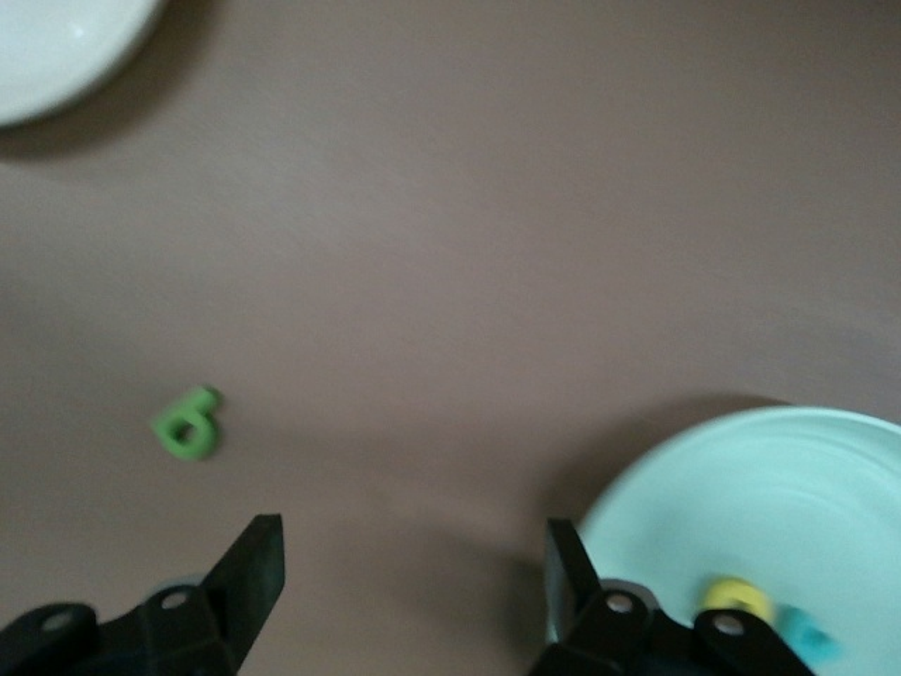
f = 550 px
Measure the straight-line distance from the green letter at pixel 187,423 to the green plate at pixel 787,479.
272 millimetres.
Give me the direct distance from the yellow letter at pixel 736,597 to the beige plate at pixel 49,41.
399 millimetres.
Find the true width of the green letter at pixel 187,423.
28 millimetres.
